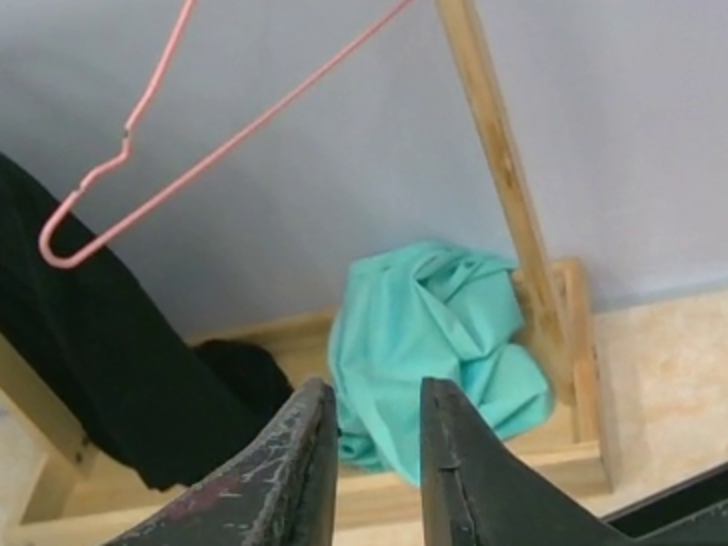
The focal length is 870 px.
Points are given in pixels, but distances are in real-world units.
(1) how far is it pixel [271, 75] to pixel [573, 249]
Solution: ~0.329 m
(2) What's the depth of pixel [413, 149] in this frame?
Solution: ~0.785 m
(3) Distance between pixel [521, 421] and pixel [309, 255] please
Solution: ~0.273 m
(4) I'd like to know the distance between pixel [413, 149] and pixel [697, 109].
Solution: ~0.248 m
